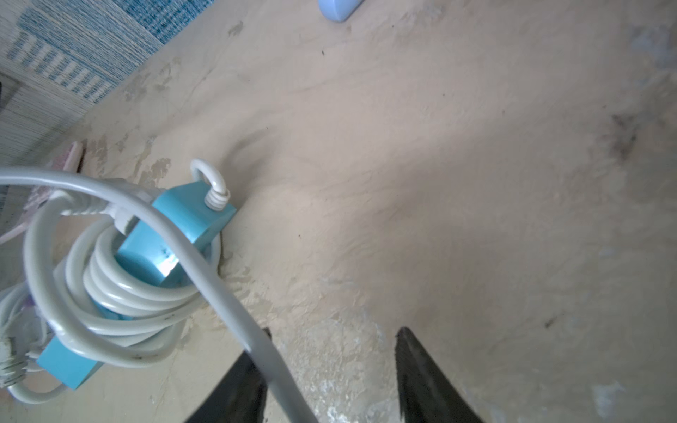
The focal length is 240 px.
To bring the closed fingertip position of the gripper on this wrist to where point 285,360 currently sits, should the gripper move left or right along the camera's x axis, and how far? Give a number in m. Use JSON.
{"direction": "left", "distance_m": 0.032}

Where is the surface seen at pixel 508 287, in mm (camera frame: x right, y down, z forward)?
(80, 34, 110)

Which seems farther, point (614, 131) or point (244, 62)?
point (244, 62)

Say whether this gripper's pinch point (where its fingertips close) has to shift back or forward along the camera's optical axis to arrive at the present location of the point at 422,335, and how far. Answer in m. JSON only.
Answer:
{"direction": "forward", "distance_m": 0.026}

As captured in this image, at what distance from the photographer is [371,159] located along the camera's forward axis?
0.505 ft

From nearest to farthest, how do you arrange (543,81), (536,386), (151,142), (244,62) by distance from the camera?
(536,386) < (543,81) < (244,62) < (151,142)

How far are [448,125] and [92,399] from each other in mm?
391

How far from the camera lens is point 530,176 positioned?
115mm

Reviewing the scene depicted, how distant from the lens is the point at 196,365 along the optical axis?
0.18 meters

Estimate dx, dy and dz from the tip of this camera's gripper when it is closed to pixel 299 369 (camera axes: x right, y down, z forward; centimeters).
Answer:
(-2.2, 4.1, 5.1)

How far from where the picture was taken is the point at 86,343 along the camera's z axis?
10.7 cm

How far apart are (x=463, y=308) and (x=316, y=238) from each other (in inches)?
3.57

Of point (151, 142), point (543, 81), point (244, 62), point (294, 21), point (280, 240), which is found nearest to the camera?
point (543, 81)

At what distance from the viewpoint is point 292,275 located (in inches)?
6.41

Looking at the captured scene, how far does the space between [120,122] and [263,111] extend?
0.931 feet

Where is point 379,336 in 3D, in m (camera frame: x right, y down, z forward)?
(0.024, 0.065, 0.130)

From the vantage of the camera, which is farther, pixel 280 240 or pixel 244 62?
pixel 244 62

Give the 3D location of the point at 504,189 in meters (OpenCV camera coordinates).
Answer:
(0.085, -0.009, 0.118)

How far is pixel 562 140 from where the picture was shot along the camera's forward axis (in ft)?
0.37

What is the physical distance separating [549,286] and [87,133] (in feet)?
1.98

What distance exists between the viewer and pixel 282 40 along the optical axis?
0.717ft

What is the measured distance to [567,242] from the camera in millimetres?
104

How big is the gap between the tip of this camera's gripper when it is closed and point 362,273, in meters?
0.05

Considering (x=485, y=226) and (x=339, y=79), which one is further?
(x=339, y=79)

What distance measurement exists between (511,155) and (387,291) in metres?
0.09

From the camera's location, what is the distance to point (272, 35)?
0.743ft

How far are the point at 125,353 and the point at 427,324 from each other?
15.2 cm
